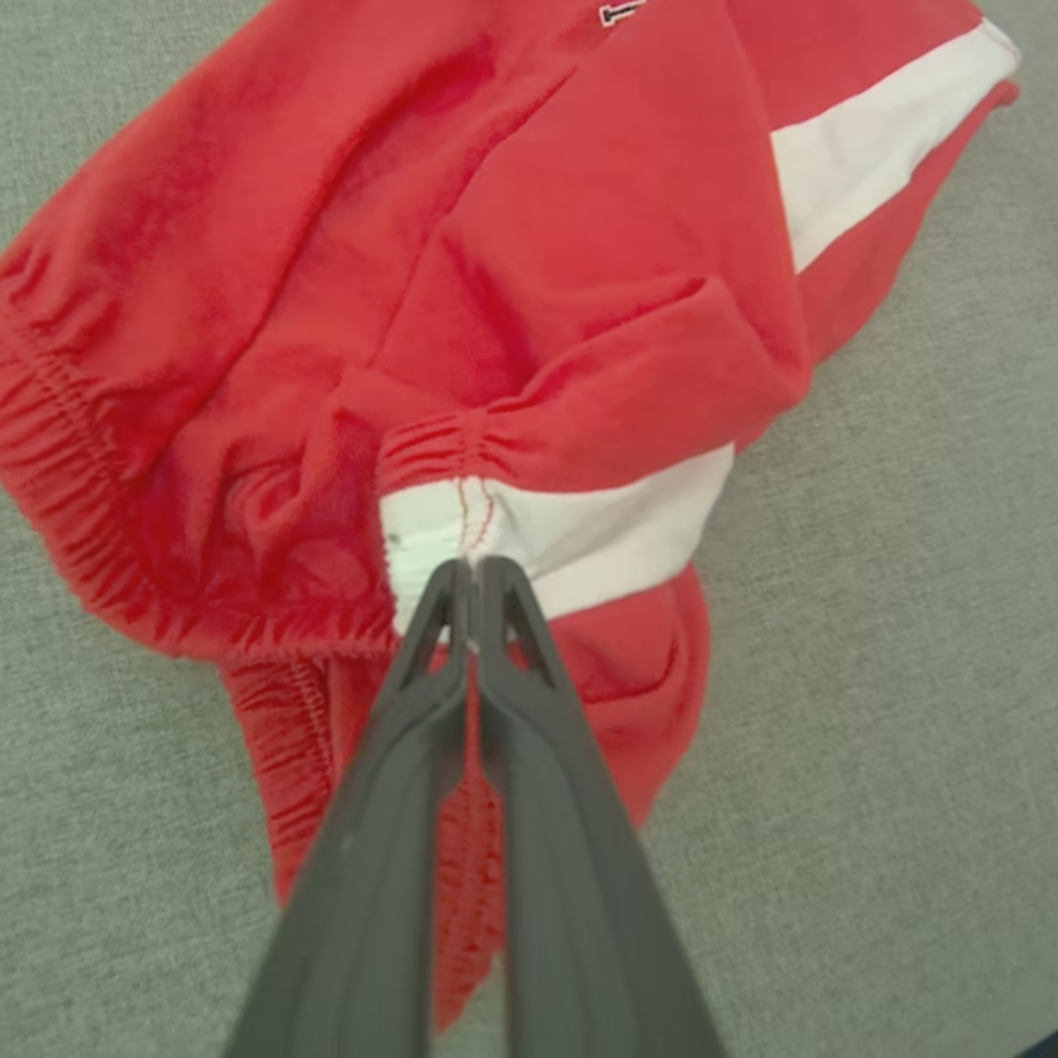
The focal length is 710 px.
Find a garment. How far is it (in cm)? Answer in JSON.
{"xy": [401, 321], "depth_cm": 15.7}
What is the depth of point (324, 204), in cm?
16.5
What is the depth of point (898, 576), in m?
0.179
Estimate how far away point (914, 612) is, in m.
0.178
